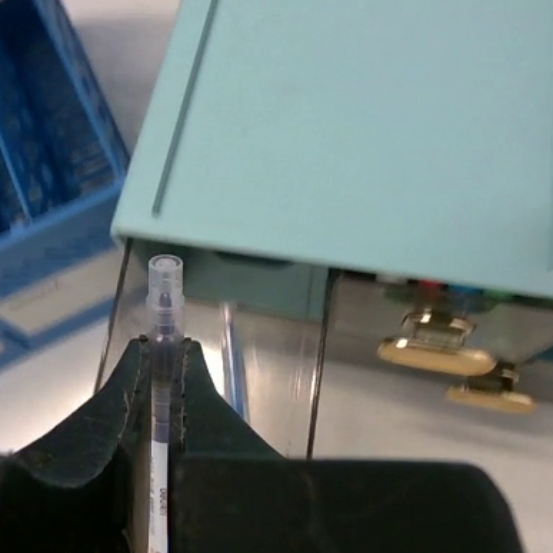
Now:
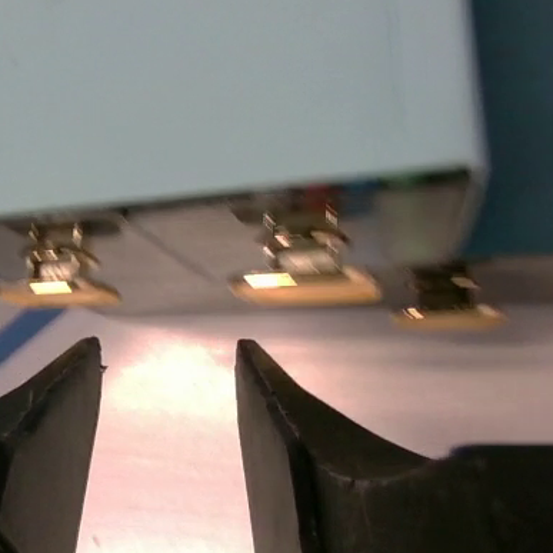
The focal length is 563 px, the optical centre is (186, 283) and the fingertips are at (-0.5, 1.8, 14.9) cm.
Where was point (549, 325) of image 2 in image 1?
[550, 422]
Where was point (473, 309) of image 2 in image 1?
[511, 396]
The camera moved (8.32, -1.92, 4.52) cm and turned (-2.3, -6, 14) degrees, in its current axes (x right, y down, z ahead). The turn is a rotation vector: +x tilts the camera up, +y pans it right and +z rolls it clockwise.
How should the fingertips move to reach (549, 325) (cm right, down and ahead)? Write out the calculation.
Same point in image 1: (550, 422)
Lens distortion: small
Without the rotation = (550, 422) rotated by (2.3, 6, -14) degrees = (660, 303)
Disparity in x = 660 - 549 = 111 px
Pixels from centre = 660 - 186 = 474 px
Depth = (focal length * move right - pixels from centre * move ahead) / disparity = (563 * 8.32 - 474 * 4.52) / 111 = (4684.16 - 2142.48) / 111 = 2541.68 / 111 = 22.9 cm
Right of the camera ~ 15.0 cm
Down from the camera ~ 1.7 cm
From the fingertips = (right, down, depth) - fingertips = (15.0, 1.7, 22.9) - (-0.5, 1.8, 14.9) = (15.5, -0.1, 8.0) cm
Between the fingers? no
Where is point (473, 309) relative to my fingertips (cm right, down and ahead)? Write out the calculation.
Same point in image 1: (511, 396)
Lens distortion: small
Without the rotation = (511, 396) rotated by (2.3, 6, -14) degrees = (609, 285)
Disparity in x = 609 - 473 = 136 px
Pixels from centre = 609 - 186 = 423 px
Depth = (focal length * move right - pixels from centre * move ahead) / disparity = (563 * 8.32 - 423 * 4.52) / 136 = (4684.16 - 1911.96) / 136 = 2772.2 / 136 = 20.4 cm
Right of the camera = (x - centre x) * depth / focal length = (473 - 186) * 20.4 / 563 = 10.4 cm
Down from the camera = (y - centre y) * depth / focal length = (309 - 283) * 20.4 / 563 = 0.9 cm
From the fingertips = (right, down, depth) - fingertips = (10.4, 0.9, 20.4) - (-0.5, 1.8, 14.9) = (10.9, -0.9, 5.5) cm
Between the fingers? no
